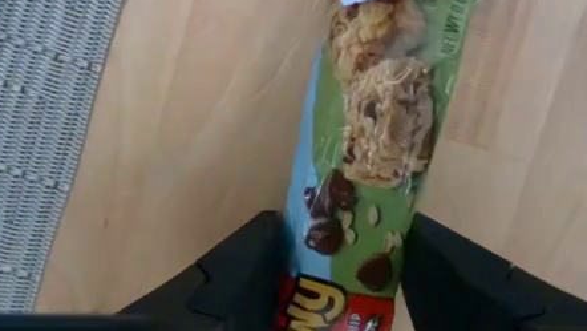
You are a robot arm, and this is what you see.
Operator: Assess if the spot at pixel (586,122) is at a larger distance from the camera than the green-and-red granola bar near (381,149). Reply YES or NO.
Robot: YES
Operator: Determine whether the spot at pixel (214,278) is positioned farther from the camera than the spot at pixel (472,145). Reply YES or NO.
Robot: NO
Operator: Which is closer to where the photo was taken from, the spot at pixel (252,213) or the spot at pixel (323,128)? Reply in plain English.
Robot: The spot at pixel (323,128) is in front.
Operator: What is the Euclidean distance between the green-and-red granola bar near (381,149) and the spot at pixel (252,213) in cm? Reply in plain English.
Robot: Around 4.2 cm.
